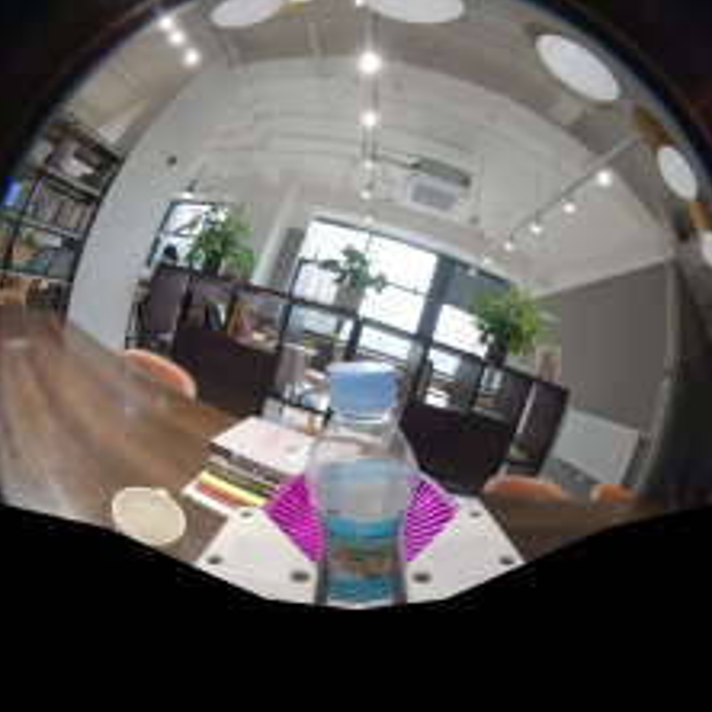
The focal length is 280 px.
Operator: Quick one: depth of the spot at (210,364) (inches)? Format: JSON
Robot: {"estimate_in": 60.1}
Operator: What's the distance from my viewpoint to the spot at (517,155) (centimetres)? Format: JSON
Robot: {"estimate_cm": 261.8}
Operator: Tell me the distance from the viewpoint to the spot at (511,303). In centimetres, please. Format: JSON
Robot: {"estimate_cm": 157.3}
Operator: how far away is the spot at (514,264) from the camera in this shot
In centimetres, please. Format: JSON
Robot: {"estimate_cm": 536.7}
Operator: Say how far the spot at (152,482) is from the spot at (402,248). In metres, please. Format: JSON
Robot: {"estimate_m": 6.627}
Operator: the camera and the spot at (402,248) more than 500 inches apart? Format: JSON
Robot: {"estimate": false}
